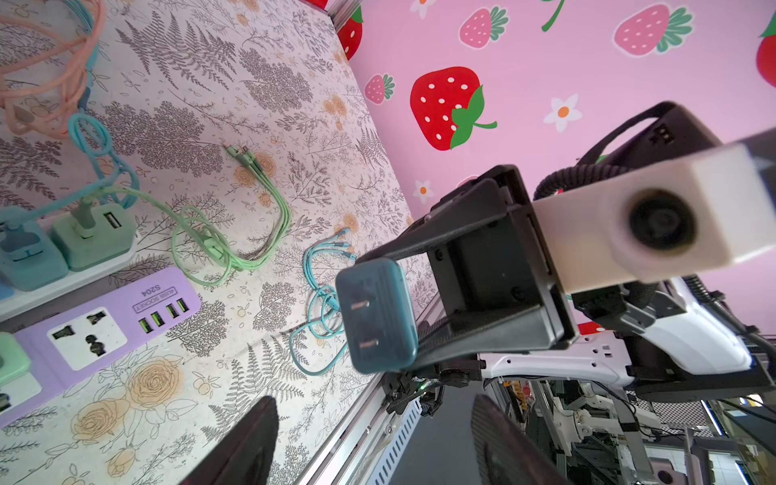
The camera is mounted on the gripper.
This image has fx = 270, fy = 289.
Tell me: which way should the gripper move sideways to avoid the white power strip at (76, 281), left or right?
right
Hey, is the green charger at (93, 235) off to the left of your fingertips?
yes
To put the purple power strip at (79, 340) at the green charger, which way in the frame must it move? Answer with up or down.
up
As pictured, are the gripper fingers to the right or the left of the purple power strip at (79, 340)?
right
